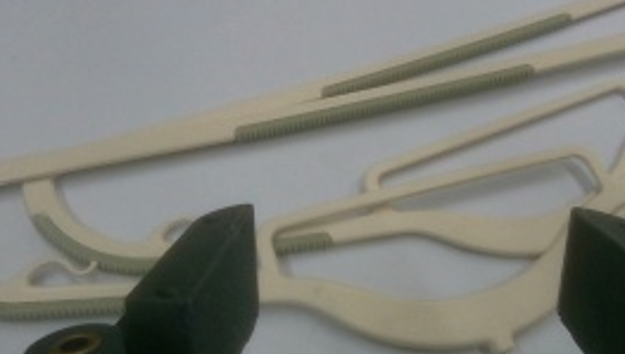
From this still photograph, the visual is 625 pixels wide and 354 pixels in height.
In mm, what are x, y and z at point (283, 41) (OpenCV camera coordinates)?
(-14, -71, 277)

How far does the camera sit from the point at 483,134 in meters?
0.240

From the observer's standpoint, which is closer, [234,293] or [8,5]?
[234,293]

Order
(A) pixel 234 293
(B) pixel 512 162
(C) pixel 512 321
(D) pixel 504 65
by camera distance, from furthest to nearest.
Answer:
(D) pixel 504 65 → (B) pixel 512 162 → (C) pixel 512 321 → (A) pixel 234 293

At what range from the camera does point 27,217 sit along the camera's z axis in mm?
222

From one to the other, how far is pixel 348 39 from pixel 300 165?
8.5 centimetres

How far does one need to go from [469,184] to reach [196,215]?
0.119 metres

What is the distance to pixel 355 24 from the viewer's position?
0.932 ft

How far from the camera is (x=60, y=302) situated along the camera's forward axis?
19.7cm

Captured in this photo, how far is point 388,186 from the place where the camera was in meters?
0.224

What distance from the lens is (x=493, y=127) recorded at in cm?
24.3

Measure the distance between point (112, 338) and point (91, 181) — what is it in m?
0.177

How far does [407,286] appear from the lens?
200 millimetres

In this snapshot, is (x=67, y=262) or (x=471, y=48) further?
(x=471, y=48)

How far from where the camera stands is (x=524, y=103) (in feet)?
0.823

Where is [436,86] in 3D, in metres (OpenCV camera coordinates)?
(0.062, -0.045, 0.255)

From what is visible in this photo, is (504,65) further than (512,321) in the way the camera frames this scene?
Yes

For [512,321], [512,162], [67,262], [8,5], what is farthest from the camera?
[8,5]

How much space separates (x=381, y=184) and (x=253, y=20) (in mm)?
122

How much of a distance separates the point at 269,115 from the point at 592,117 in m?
0.159

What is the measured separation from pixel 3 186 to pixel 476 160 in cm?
20.6

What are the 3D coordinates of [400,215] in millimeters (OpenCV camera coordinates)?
(37, 16, 215)

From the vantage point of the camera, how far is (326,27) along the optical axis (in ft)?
0.929
